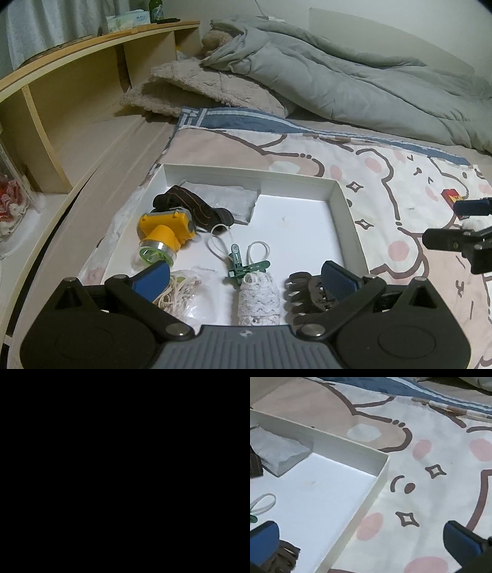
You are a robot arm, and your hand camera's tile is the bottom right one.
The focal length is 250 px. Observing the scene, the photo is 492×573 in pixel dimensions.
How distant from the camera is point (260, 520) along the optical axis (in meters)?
0.33

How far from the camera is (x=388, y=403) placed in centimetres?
51.5

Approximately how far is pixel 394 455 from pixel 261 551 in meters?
0.34

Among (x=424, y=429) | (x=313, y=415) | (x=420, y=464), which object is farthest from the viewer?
(x=313, y=415)

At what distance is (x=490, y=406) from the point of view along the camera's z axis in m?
0.53

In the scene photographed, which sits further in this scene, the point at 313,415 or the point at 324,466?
the point at 313,415

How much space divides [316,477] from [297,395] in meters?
0.25

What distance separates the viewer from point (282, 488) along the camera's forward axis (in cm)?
37.3

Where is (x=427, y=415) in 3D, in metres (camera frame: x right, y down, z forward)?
(0.109, -0.114, 0.474)

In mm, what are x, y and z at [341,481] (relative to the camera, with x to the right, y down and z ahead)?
(-45, 10, 386)

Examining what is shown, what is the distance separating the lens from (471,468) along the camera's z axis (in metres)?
0.38

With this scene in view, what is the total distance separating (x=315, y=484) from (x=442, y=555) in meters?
0.21

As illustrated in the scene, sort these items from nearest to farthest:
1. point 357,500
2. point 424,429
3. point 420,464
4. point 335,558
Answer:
point 335,558 → point 357,500 → point 420,464 → point 424,429

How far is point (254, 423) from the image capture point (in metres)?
0.46

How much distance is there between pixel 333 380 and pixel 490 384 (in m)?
0.39

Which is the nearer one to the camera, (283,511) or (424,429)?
(283,511)

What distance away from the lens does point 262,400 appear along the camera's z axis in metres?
0.51

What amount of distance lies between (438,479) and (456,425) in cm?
12.8

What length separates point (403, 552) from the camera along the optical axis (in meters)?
0.30

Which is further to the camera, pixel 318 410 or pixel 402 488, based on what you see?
pixel 318 410

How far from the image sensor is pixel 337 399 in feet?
1.76

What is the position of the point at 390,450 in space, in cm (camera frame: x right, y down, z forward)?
(3.3, -4.1, 43.2)

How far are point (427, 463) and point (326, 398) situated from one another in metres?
0.28
